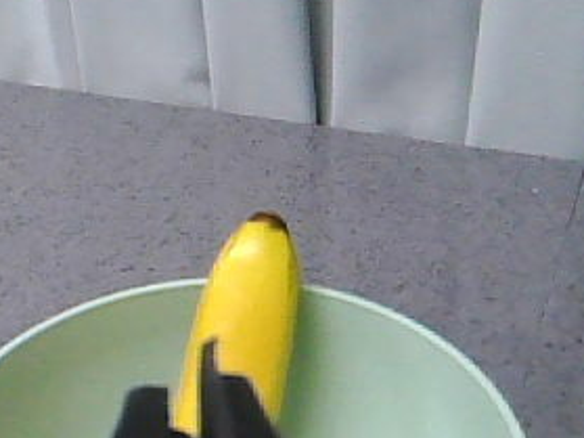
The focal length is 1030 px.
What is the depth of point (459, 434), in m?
0.365
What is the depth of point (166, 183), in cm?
70.6
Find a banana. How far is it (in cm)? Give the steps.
Pixel: (252, 292)
Edge pixels: (195, 316), (291, 336)
Span in pixels = √((291 - 195)² + (336 - 316)²) = 98 px
Real span ≈ 3.7 cm
Depth = focal length × real span / span in pixels = 1030 × 3.7 / 98 = 38.9 cm
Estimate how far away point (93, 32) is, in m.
0.813
